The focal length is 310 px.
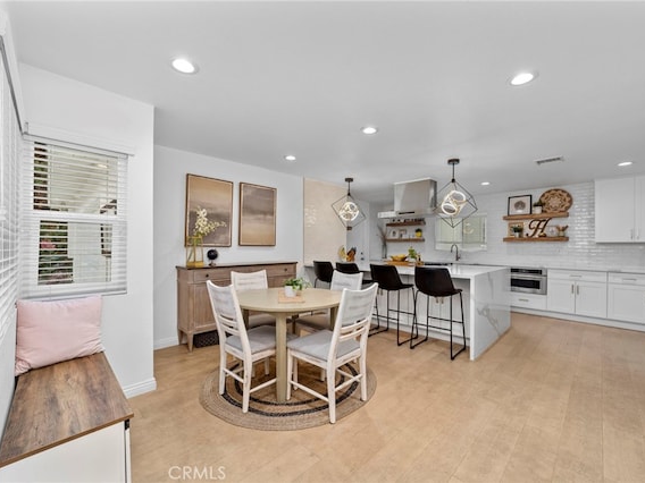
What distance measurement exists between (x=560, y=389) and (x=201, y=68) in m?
3.77

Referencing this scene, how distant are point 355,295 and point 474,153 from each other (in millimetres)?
2654

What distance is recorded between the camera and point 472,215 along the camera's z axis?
6501mm

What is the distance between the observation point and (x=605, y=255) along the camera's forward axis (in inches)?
199

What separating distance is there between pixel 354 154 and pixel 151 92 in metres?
2.26

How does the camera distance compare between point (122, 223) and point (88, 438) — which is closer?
point (88, 438)

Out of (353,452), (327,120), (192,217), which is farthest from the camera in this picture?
(192,217)

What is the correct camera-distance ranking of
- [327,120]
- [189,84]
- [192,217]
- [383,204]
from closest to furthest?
[189,84] < [327,120] < [192,217] < [383,204]

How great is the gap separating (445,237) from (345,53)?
5697mm

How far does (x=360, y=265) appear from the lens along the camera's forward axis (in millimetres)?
4545

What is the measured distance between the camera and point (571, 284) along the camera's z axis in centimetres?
496

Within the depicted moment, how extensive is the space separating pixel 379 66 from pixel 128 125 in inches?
78.2

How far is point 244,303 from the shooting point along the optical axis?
8.11 ft

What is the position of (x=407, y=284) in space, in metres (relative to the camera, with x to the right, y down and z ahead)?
(1.14, 0.57, 4.08)

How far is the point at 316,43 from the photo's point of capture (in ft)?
5.74

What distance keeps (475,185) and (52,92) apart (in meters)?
5.68

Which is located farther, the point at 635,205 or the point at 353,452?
the point at 635,205

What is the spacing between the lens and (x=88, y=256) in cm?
237

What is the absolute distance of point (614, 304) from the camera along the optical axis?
4558 mm

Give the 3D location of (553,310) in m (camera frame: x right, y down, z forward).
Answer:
(3.96, 1.18, 5.14)

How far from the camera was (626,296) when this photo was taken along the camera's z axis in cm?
447

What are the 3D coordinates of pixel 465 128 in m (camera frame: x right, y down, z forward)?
(1.39, -1.10, 2.95)

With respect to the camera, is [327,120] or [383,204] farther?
[383,204]
